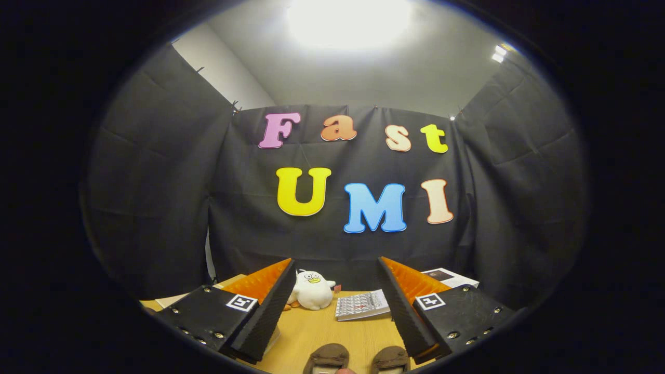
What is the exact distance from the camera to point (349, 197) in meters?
0.939

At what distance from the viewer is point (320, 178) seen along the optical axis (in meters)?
0.972

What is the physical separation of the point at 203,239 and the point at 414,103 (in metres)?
2.930

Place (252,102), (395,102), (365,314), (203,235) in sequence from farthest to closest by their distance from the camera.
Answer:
(395,102), (252,102), (203,235), (365,314)

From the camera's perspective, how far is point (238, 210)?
3.016 feet

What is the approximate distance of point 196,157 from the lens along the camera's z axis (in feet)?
2.421

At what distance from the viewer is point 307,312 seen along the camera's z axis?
0.473 m

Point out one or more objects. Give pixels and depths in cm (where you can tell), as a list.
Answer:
- small booklet (362, 305): 46.7 cm
- pale sheet (171, 299)
- table (316, 332)
- white plush duck (311, 290): 52.2 cm

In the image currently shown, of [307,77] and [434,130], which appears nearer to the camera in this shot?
[434,130]

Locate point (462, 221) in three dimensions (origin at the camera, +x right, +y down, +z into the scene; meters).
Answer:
(0.775, 0.195, 0.838)

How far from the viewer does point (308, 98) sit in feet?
7.102

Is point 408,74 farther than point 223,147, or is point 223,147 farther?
point 408,74

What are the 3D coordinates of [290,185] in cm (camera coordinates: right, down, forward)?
(-27.2, -5.3, 96.2)

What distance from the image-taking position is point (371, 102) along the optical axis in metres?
2.117

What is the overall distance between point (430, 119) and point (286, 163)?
1122mm

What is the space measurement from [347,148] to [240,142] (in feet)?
2.438

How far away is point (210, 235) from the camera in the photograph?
0.874 metres

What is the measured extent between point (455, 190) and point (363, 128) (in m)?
0.764
